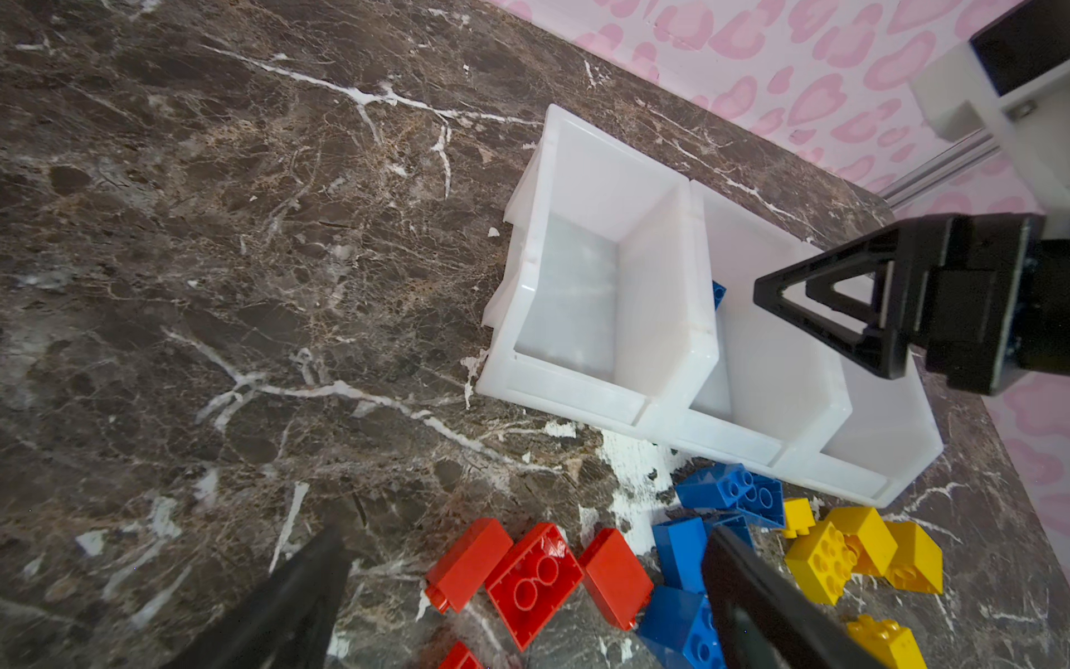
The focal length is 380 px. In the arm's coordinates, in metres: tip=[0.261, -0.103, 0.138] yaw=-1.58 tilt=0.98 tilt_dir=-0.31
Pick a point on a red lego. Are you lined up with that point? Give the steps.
Red lego: at (536, 577)
Going straight down, the gripper lands at: (421, 540)
Gap right in the image ≈ 0.058 m
Gap up in the image ≈ -0.016 m
Image right, in the arm's axes = (cos(yaw), sin(yaw)) = (cos(-1.58), sin(-1.58)) = (-0.009, -1.000)
Image up, in the arm's axes = (-sin(yaw), cos(yaw)) = (1.000, -0.009)
Move = gap right × image right + gap up × image up = 0.058 × (-0.009, -1.000) + (-0.016) × (1.000, -0.009) = (-0.017, -0.058) m
Target = tip + move = (0.261, -0.103) + (-0.017, -0.058) = (0.244, -0.161) m
Length of the move = √((-0.017)² + (-0.058)²) = 0.060 m
Lined up (within 0.02 m)? 0.060 ≥ 0.02, so no
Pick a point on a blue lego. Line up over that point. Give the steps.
Blue lego: at (677, 633)
Going straight down, the gripper lands at: (421, 540)
Gap right in the image ≈ 0.139 m
Gap up in the image ≈ -0.045 m
Image right, in the arm's axes = (cos(yaw), sin(yaw)) = (cos(-1.58), sin(-1.58)) = (-0.009, -1.000)
Image up, in the arm's axes = (-sin(yaw), cos(yaw)) = (1.000, -0.009)
Move = gap right × image right + gap up × image up = 0.139 × (-0.009, -1.000) + (-0.045) × (1.000, -0.009) = (-0.046, -0.139) m
Target = tip + move = (0.261, -0.103) + (-0.046, -0.139) = (0.215, -0.242) m
Length of the move = √((-0.046)² + (-0.139)²) = 0.146 m
Lined up before the move (within 0.02 m)? 0.146 ≥ 0.02, so no
